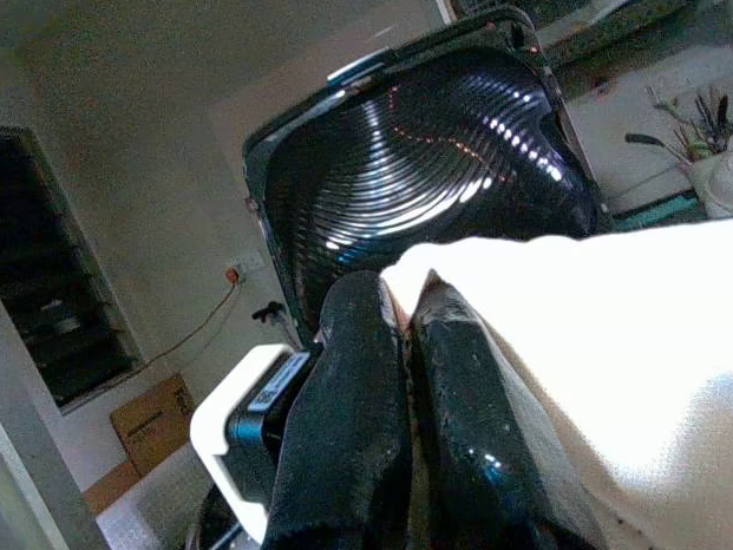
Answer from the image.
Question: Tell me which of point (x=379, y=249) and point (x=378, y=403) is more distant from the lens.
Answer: point (x=379, y=249)

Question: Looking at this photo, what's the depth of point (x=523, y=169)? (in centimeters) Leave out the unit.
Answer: 63.5

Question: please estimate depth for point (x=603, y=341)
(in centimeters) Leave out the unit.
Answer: 8.5

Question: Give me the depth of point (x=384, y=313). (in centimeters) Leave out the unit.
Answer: 7.9

